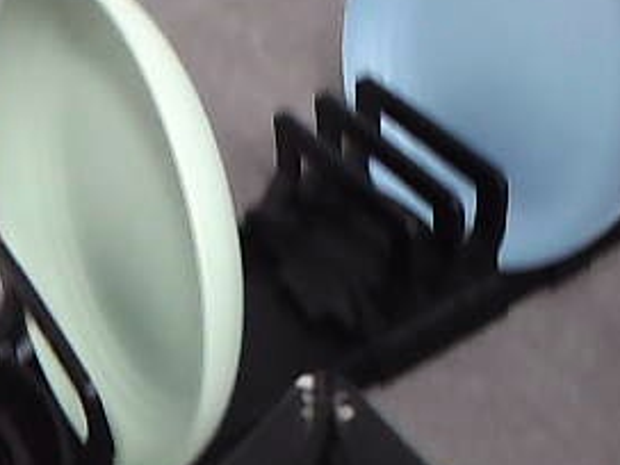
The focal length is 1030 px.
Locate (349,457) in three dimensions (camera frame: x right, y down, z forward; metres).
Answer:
(0.004, 0.023, 0.107)

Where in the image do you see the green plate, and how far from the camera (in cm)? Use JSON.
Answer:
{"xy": [115, 217], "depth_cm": 42.5}

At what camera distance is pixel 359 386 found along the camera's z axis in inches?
17.40

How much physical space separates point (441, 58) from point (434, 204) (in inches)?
4.37

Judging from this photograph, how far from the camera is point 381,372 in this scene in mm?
443

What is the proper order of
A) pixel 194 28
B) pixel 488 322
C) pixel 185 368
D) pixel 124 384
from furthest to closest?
pixel 194 28 → pixel 488 322 → pixel 124 384 → pixel 185 368

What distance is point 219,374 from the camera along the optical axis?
0.342 meters

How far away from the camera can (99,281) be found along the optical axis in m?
0.446

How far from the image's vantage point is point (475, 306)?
1.478 feet

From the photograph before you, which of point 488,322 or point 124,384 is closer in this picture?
point 124,384

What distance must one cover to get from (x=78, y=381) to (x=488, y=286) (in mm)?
180

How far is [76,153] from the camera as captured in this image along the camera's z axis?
44.1 cm

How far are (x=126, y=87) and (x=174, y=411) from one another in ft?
0.404

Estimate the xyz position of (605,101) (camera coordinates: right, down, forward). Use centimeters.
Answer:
(12.8, -5.7, 44.4)

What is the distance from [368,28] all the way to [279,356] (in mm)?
181

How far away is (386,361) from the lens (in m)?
0.442

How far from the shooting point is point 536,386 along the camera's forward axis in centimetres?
43.3
